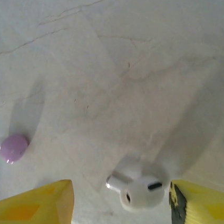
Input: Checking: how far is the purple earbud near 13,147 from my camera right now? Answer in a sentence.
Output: The camera is separated from the purple earbud near 13,147 by 13.5 cm.
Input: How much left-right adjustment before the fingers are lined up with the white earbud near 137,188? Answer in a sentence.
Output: The arm's lateral step to align the jaws with the white earbud near 137,188 is 0.8 cm right.
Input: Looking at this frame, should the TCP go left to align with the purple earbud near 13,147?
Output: Yes
